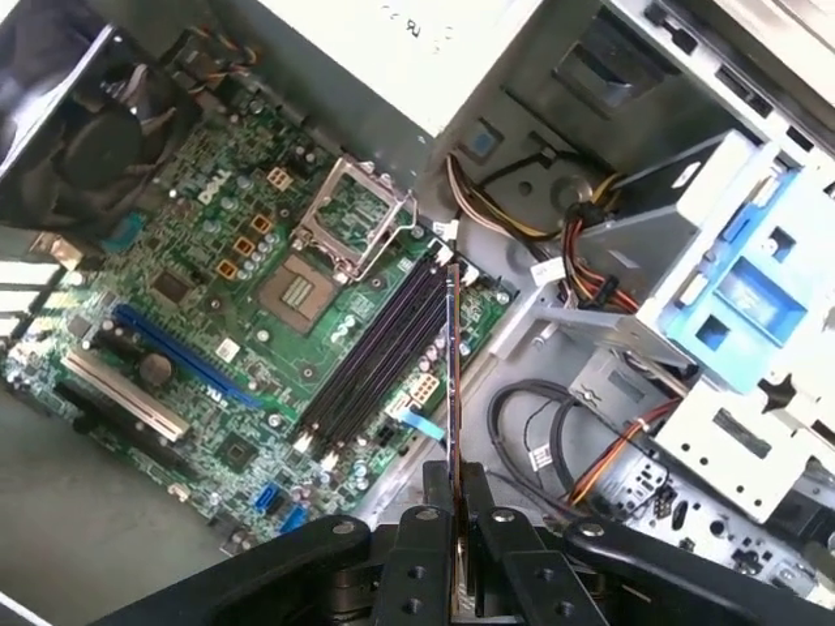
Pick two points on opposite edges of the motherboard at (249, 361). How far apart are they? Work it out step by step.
Real span ≈ 25.1 cm
Opposite edges: (156, 482), (389, 183)
Span in pixels = sqrt((389 - 156)^2 + (482 - 183)^2) = 379 px
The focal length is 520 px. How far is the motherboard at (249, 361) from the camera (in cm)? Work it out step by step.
Distance = focal length * real span / span in pixels = 520 * 25.1 / 379 = 34.4 cm
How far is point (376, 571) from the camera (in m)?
0.10
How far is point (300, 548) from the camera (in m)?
0.10
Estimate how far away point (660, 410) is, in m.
0.31
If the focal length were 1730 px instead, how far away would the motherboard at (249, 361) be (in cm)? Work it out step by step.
Distance = focal length * real span / span in pixels = 1730 * 25.1 / 379 = 114.6 cm
